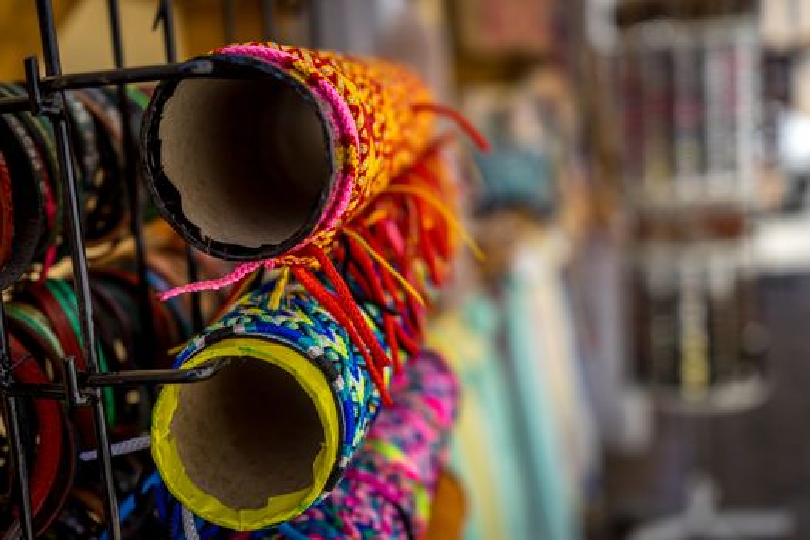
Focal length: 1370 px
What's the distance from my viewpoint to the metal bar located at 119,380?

~45.2 cm

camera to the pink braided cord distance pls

~44.9 cm

